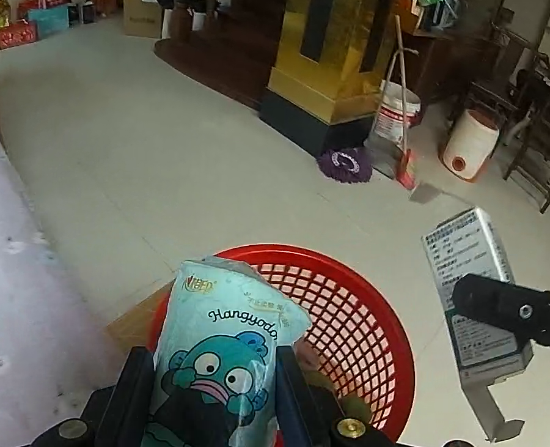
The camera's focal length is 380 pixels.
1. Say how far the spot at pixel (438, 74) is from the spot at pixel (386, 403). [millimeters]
about 2715 mm
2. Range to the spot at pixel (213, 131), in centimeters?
about 196.9 cm
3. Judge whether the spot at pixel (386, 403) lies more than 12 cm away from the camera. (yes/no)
yes
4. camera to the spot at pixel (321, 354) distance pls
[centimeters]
about 37.7 cm
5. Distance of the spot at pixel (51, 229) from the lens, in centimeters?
about 127.0 cm
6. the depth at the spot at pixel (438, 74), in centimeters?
about 241.5 cm
